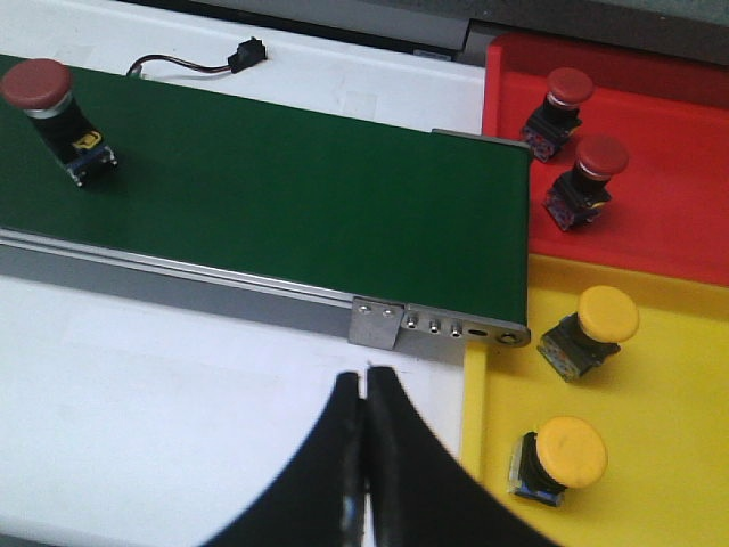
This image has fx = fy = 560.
Operator: From the camera, how far is the spot at x=633, y=266? Measure in inches. Return JSON.
Robot: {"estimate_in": 16.6}
Operator: What depth does the camera see the spot at x=476, y=50 at? Measure in inches. Return JSON.
Robot: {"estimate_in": 22.4}
Operator: How far apart are the spot at x=245, y=158 and the spot at x=466, y=429 in real space, point to point? Measure in inches. Return JSON.
Robot: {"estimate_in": 9.4}
